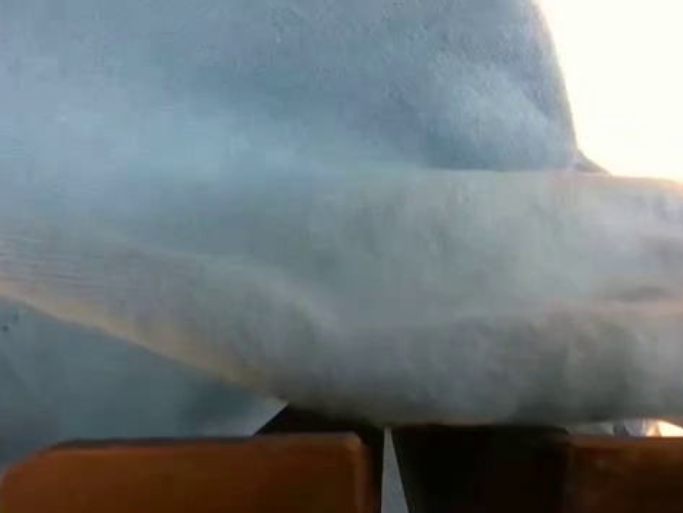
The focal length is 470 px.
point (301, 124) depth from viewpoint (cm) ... 10.7
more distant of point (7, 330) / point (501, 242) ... point (501, 242)
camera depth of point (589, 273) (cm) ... 10.8
